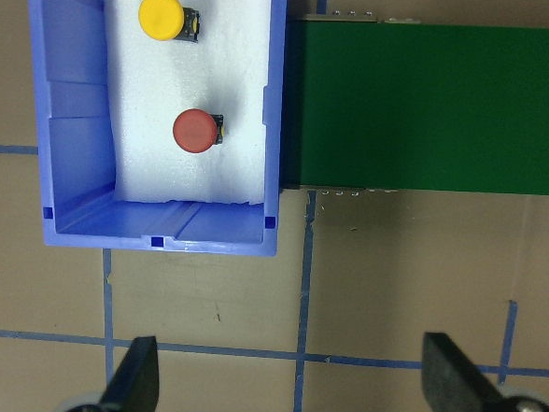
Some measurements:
Question: For the red button located at (195, 127), what's the left/right correction for the gripper?
a: 6.4 cm right
b: 6.4 cm left
Answer: b

Question: Tell me the sideways distance I'd have to cover to line up with the yellow button located at (160, 12).
a: 9.1 cm left
b: 9.1 cm right
Answer: a

Question: How far forward until the jaws are level with the red button located at (195, 127)?
a: 22.5 cm
b: 35.8 cm
Answer: a

Question: How far to go forward till I'm level with the yellow button located at (160, 12)?
a: 68.4 cm
b: 21.8 cm
c: 121.1 cm
d: 38.6 cm
Answer: b

